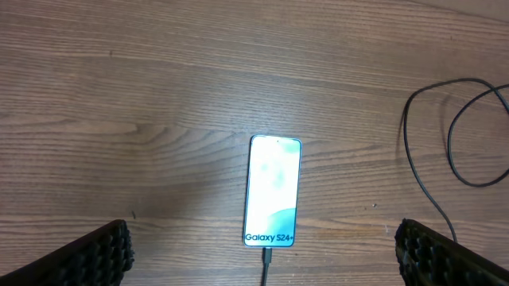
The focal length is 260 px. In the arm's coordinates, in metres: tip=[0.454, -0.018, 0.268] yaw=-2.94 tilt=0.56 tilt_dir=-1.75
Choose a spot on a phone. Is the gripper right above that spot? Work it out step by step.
Phone: pixel (276, 151)
Where the gripper would land: (208, 178)
Gap right in the picture ≈ 0.094 m
Gap up in the picture ≈ 0.039 m
Picture right, in the arm's axes = (cos(yaw), sin(yaw)) = (cos(-2.94), sin(-2.94)) = (-0.980, -0.200)
Picture up, in the arm's axes = (-sin(yaw), cos(yaw)) = (0.200, -0.980)
Move = gap right · picture right + gap up · picture up = 0.094 · (-0.980, -0.200) + 0.039 · (0.200, -0.980) = (-0.084, -0.057) m
Target = tip + move = (0.454, -0.018) + (-0.084, -0.057) = (0.370, -0.075) m
Length of the move = √((-0.084)² + (-0.057)²) = 0.102 m
Lined up (within 0.02 m)? 0.102 ≥ 0.02, so no
